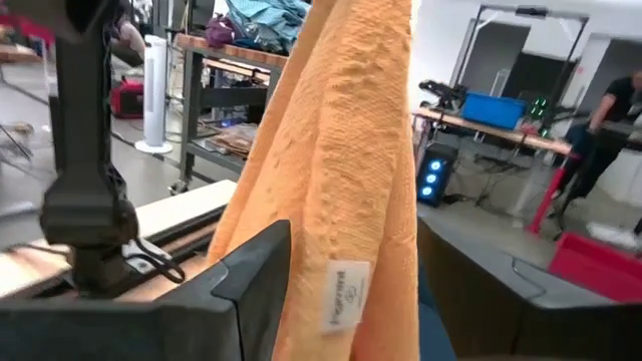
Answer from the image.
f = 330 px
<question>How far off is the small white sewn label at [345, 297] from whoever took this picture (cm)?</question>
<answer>11.7 centimetres</answer>
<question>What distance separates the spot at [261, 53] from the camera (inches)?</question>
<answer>59.7 inches</answer>
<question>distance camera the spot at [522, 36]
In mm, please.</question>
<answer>3093 millimetres</answer>
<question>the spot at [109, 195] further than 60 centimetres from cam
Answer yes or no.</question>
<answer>No</answer>
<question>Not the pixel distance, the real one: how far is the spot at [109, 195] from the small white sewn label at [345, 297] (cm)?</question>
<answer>35.2 centimetres</answer>
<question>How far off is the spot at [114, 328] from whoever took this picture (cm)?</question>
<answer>3.4 centimetres</answer>
